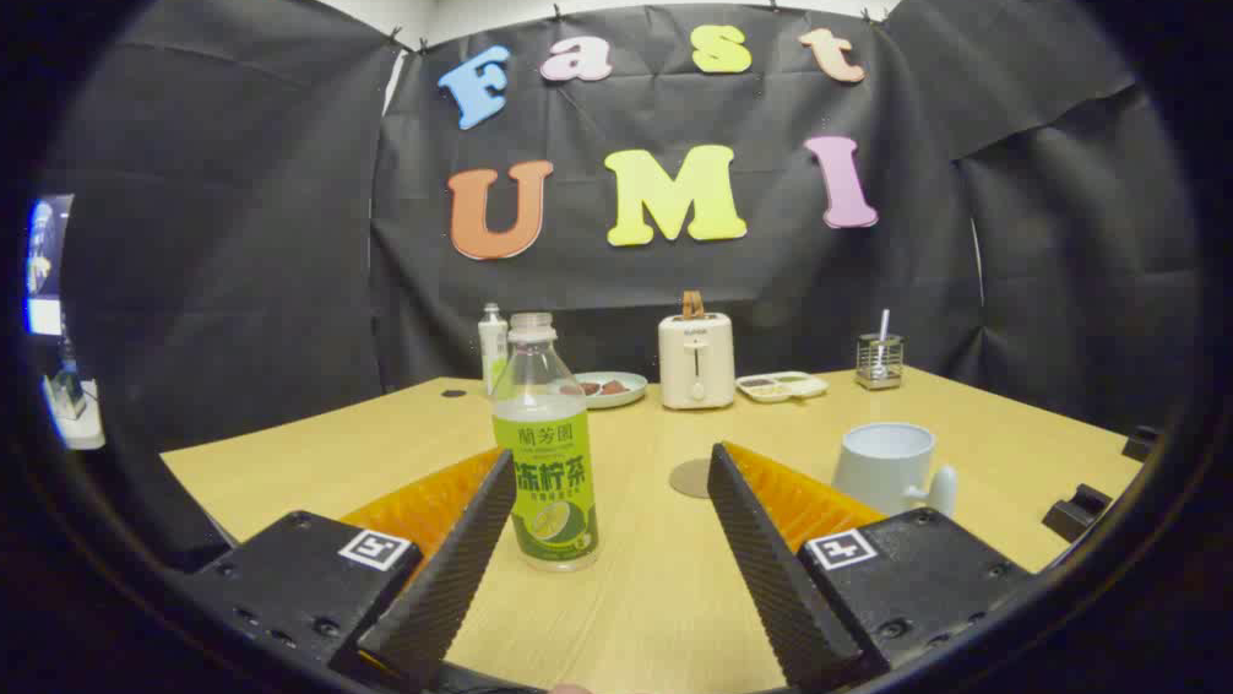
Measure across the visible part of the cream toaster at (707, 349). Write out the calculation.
True size: about 12.0 cm
Edges: (659, 352), (733, 348)
Size in the image = sqrt((733 - 659)^2 + (352 - 348)^2) = 74 px
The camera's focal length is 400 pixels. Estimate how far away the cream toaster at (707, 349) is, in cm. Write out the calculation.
Depth = focal length * true size / size in the image = 400 * 12.0 / 74 = 64.9 cm
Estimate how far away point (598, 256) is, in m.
0.932
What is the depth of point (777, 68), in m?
0.875
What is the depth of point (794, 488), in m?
0.099
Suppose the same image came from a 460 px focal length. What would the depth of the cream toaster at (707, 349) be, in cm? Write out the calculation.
Depth = focal length * true size / size in the image = 460 * 12.0 / 74 = 74.6 cm
